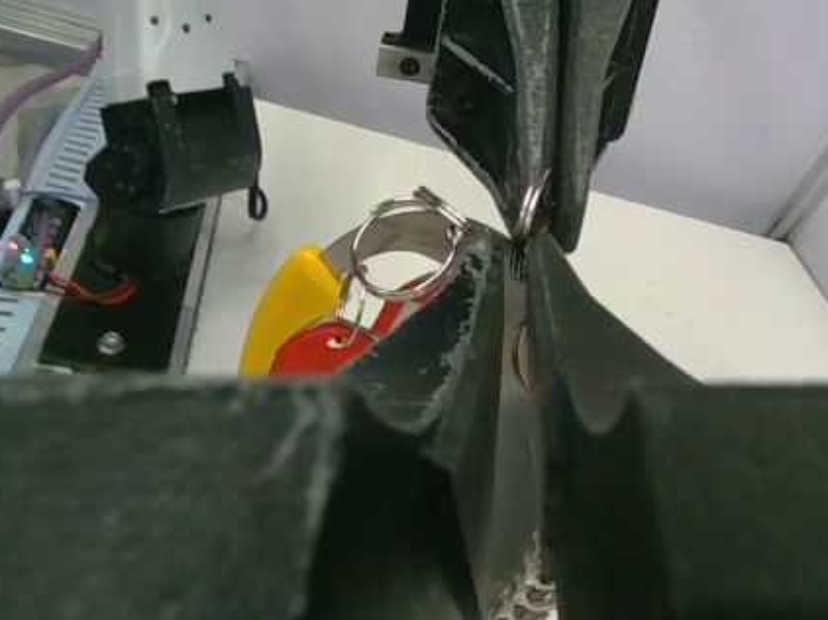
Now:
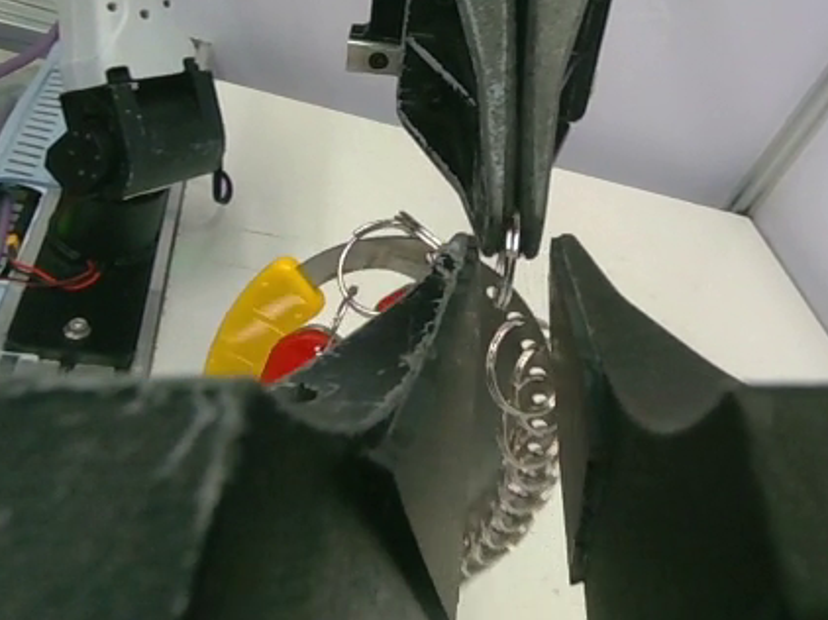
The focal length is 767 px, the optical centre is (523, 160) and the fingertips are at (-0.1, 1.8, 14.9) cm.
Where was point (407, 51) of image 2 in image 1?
[440, 53]
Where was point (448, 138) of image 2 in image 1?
[479, 140]
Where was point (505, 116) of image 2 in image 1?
[545, 97]
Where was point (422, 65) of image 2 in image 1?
[456, 63]
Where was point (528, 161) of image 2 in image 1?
[569, 145]
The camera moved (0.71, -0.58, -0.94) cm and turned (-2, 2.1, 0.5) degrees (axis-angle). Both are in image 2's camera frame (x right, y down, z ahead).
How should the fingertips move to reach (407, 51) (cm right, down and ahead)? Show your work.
Match in image 1: (440, 53)
Lens distortion: small
Corrected for the turn = (440, 53) rotated by (2, -2.1, -0.5) degrees = (410, 26)
Disparity in y = 26 − 51 = -25 px
Pixels from centre = 26 − 160 = -134 px
Depth = (focal length × move down − pixels from centre × move ahead) / disparity = (767 × (-0.58) − (-134) × (-0.94)) / (-25) = (-444.86 − 125.96) / (-25) = -570.82 / (-25) = 22.8 cm
Right of the camera = (x − centre x) × depth / focal length = (407 − 523) × 22.8 / 767 = -3.4 cm
Down from the camera = (y − centre y) × depth / focal length = (51 − 160) × 22.8 / 767 = -3.2 cm
From the fingertips = (right, down, depth) − fingertips = (-3.4, -3.2, 22.8) − (-0.1, 1.8, 14.9) = (-3.3, -5.0, 7.9) cm
Between the fingers? no
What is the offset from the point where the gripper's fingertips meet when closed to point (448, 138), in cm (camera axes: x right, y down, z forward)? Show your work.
Match in image 1: (479, 140)
Lens distortion: small
Corrected for the turn = (479, 140) rotated by (2, -2.1, -0.5) degrees = (450, 114)
Disparity in y = 114 − 138 = -24 px
Pixels from centre = 114 − 160 = -46 px
Depth = (focal length × move down − pixels from centre × move ahead) / disparity = (767 × (-0.58) − (-46) × (-0.94)) / (-24) = (-444.86 − 43.24) / (-24) = -488.1 / (-24) = 20.3 cm
Right of the camera = (x − centre x) × depth / focal length = (448 − 523) × 20.3 / 767 = -2.0 cm
Down from the camera = (y − centre y) × depth / focal length = (138 − 160) × 20.3 / 767 = -0.6 cm
From the fingertips = (right, down, depth) − fingertips = (-2.0, -0.6, 20.3) − (-0.1, 1.8, 14.9) = (-1.9, -2.4, 5.4) cm
Between the fingers? no
